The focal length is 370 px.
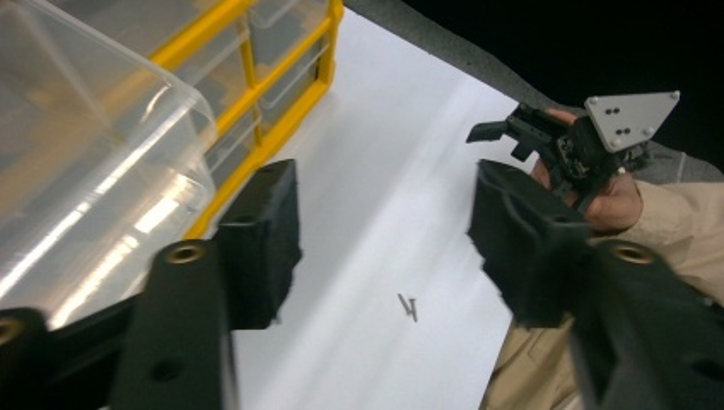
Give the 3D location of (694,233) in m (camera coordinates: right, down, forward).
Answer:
(0.360, 0.031, 0.395)

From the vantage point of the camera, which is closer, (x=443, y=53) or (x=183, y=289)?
(x=183, y=289)

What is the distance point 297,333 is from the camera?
1.203 feet

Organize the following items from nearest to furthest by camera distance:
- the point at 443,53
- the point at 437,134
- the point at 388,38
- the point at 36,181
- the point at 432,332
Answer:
the point at 36,181 < the point at 432,332 < the point at 437,134 < the point at 388,38 < the point at 443,53

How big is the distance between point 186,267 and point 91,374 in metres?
0.024

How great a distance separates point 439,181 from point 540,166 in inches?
4.66

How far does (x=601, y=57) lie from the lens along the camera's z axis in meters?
1.140

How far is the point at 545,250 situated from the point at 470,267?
1.203 ft

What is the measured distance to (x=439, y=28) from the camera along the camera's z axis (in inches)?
56.70

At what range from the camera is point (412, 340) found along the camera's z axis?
0.382m

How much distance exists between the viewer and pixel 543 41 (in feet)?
3.971

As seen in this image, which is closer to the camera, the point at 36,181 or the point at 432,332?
the point at 36,181

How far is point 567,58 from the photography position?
1.203 meters

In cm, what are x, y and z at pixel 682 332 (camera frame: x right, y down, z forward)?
(4.7, 1.9, 5.3)

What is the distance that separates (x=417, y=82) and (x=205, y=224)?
0.340 metres

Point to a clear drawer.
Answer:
(77,146)

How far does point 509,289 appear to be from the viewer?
0.291 feet

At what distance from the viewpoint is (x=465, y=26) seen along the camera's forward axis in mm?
1347
